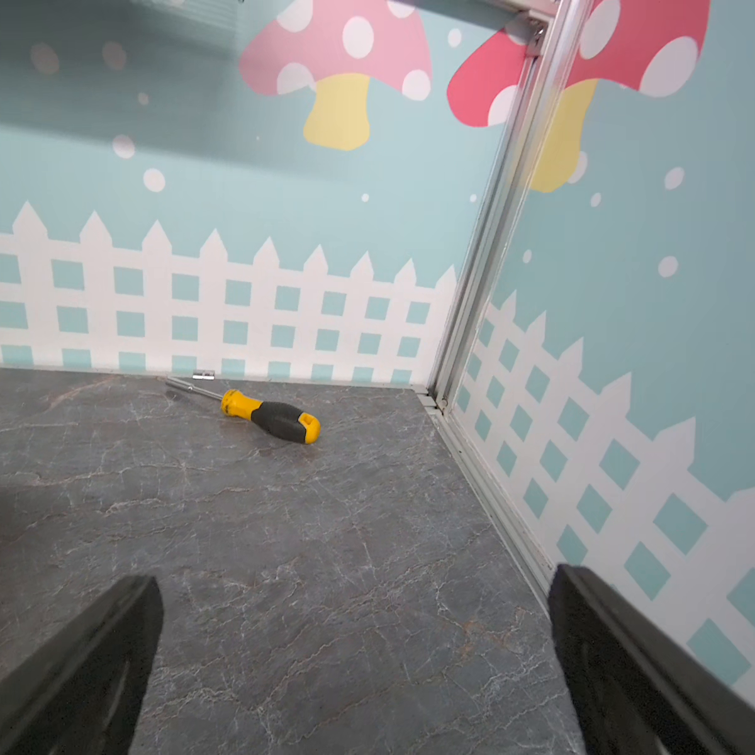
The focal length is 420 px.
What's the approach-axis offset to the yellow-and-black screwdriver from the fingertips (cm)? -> Around 30.2 centimeters to go.
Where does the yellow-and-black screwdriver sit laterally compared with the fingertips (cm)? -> Something like 6.6 centimeters left.
